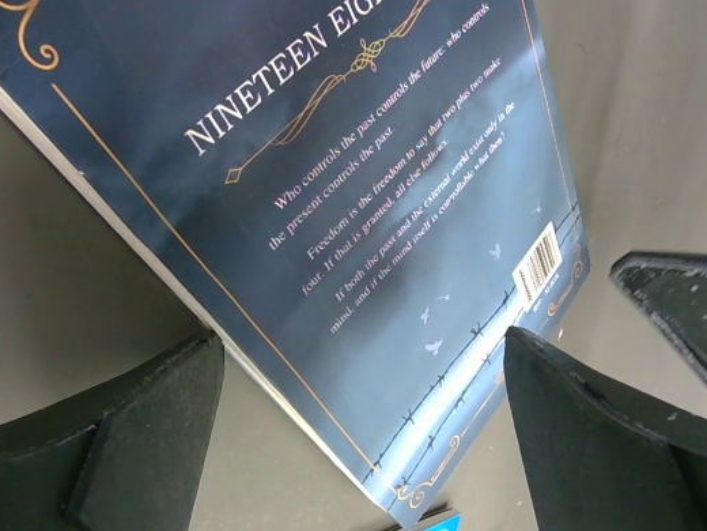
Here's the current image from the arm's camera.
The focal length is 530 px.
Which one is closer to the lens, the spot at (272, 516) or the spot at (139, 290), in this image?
spot at (139, 290)
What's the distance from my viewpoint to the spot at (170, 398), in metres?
0.109
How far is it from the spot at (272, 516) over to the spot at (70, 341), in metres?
0.101
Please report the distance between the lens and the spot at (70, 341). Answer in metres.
0.128
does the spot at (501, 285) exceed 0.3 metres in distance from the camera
Nope
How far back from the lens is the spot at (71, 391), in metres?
0.131
